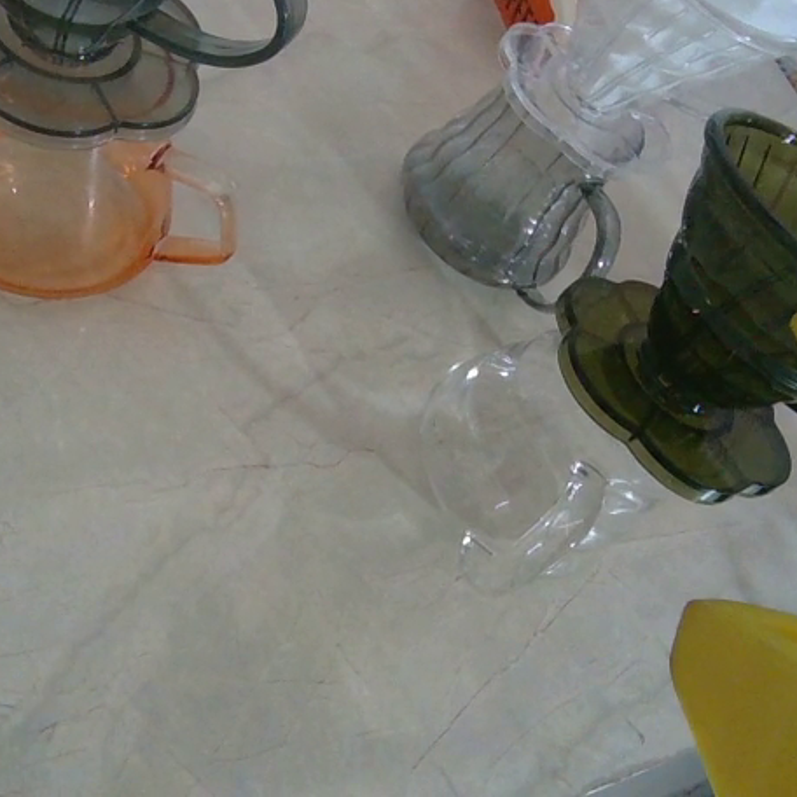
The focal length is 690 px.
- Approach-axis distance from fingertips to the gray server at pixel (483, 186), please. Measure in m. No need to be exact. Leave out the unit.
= 0.28
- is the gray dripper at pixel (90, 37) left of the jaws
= yes
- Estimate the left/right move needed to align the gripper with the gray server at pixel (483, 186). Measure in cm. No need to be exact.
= right by 8
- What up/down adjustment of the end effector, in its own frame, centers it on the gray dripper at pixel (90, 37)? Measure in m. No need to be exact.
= up by 0.08
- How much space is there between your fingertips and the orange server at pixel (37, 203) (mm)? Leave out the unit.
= 263
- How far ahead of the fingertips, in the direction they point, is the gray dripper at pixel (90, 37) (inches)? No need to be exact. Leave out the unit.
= 6
